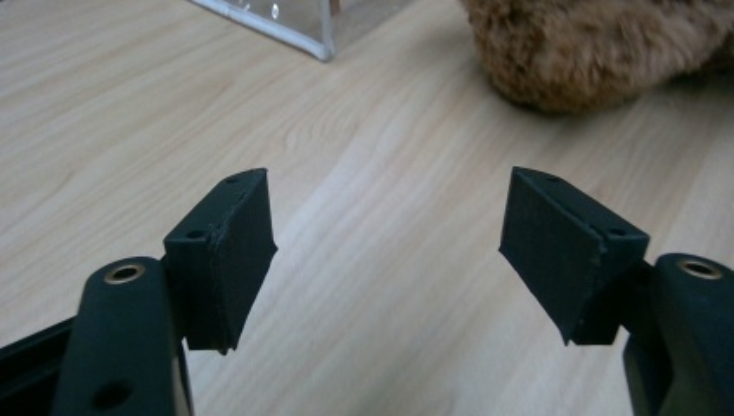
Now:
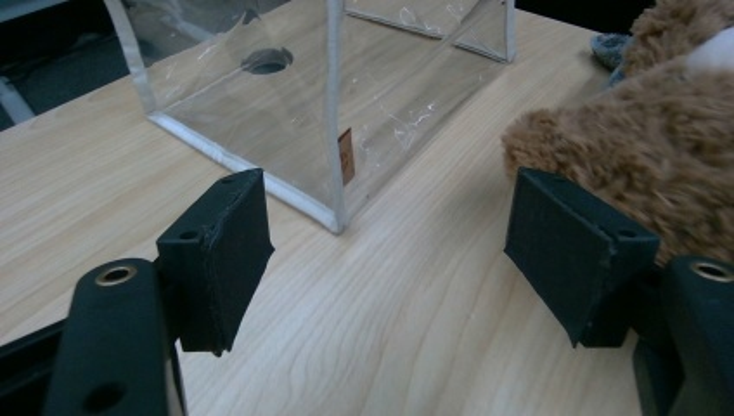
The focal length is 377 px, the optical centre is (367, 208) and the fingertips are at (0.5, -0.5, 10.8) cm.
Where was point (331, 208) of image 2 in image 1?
[321, 43]
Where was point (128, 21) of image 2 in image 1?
out of view
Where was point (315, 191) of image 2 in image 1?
[310, 33]
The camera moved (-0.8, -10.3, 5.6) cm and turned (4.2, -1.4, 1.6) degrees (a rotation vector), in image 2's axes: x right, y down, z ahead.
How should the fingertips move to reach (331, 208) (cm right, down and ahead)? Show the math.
In image 1: (321, 43)
Lens distortion: small
Corrected for the turn = (321, 43) rotated by (-4.2, 1.4, -1.6) degrees = (327, 77)
Parallax in y = 77 − 208 = -131 px
Pixels from centre = 77 − 208 = -131 px
Depth = (focal length × move down − pixels from centre × move ahead) / parallax = (377 × (-10.3) − (-131) × 5.6) / (-131) = (-3883.1 − (-733.6)) / (-131) = -3149.5 / (-131) = 24.0 cm
Right of the camera = (x − centre x) × depth / focal length = (331 − 367) × 24.0 / 377 = -2.3 cm
Down from the camera = (y − centre y) × depth / focal length = (208 − 208) × 24.0 / 377 = 0.0 cm
From the fingertips = (right, down, depth) − fingertips = (-2.3, 0.0, 24.0) − (0.5, -0.5, 10.8) = (-2.8, 0.5, 13.2) cm
Would closing now pinch that exact spot? no
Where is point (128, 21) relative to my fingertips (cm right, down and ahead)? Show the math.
In image 1: out of view, so can't triangulate
Estimated depth ≈ 26.5 cm
Right of the camera ≈ -17.0 cm
Down from the camera ≈ -13.3 cm
From the fingertips = (right, down, depth) − fingertips = (-17.0, -13.3, 26.5) − (0.5, -0.5, 10.8) = (-17.5, -12.8, 15.7) cm
Would closing now pinch that exact spot? no
